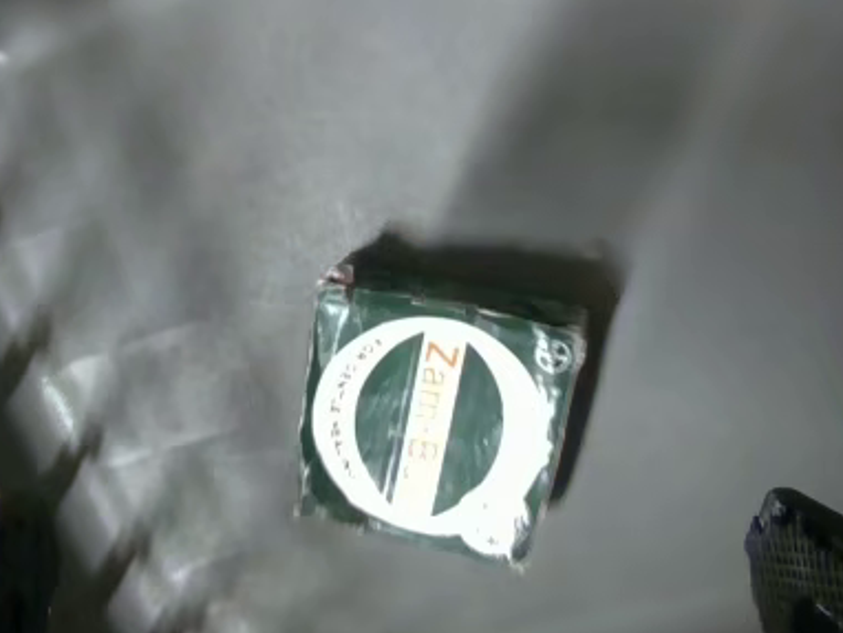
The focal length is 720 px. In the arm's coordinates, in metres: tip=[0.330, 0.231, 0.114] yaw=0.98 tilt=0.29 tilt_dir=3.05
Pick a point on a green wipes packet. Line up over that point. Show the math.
Green wipes packet: pixel (446, 362)
Going straight down, the gripper lands at: (434, 366)
Offset right in the image: about 0.003 m
Offset up in the image: about 0.001 m
Image right, in the arm's axes = (cos(yaw), sin(yaw)) = (cos(0.98), sin(0.98)) = (0.557, 0.830)
Image up, in the arm's axes = (-sin(yaw), cos(yaw)) = (-0.830, 0.557)
Move = offset right * image right + offset up * image up = 0.003 * (0.557, 0.830) + 0.001 * (-0.830, 0.557) = (0.001, 0.003) m
Goal = tip + move = (0.330, 0.231) + (0.001, 0.003) = (0.331, 0.234) m
Length of the move = sqrt(0.001^2 + 0.003^2) = 0.003 m
Lined up already (within 0.02 m)? 0.003 < 0.02, so yes
